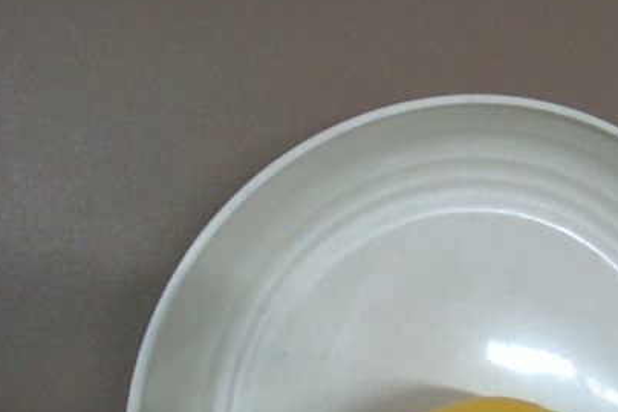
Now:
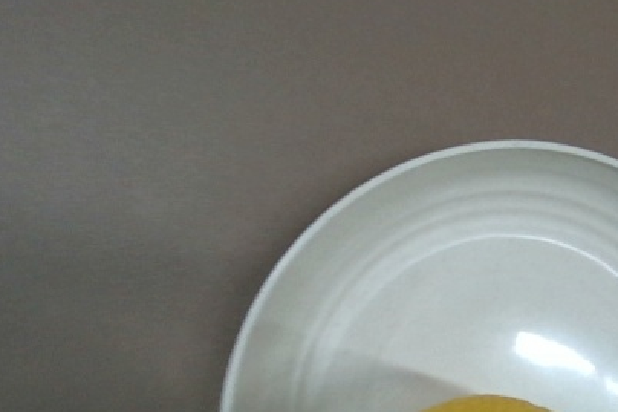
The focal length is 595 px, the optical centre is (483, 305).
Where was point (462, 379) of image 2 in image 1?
[424, 379]
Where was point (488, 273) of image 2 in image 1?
[447, 255]
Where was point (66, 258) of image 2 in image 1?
out of view
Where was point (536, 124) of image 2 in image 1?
[493, 84]
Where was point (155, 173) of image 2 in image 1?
[38, 153]
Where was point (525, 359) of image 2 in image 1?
[495, 352]
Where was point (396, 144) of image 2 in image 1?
[333, 111]
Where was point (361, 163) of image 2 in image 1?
[292, 134]
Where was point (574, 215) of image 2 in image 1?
[542, 183]
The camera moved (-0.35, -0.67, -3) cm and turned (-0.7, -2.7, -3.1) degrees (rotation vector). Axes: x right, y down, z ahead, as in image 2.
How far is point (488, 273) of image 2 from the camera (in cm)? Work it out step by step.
Same point in image 1: (447, 255)
Lens distortion: small
With the camera's turn undone = (447, 255) rotated by (0.7, 2.7, 3.1) degrees = (478, 247)
Disparity in y = 247 − 273 = -26 px
Pixels from centre = 247 − 305 = -58 px
Depth = (focal length × move down − pixels from centre × move ahead) ÷ disparity = (595 × (-0.67) − (-58) × (-3)) ÷ (-26) = (-398.65 − 174) ÷ (-26) = -572.65 ÷ (-26) = 22.0 cm
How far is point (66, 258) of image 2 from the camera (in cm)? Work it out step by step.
Same point in image 1: out of view, so can't triangulate
Depth ≈ 19.9 cm
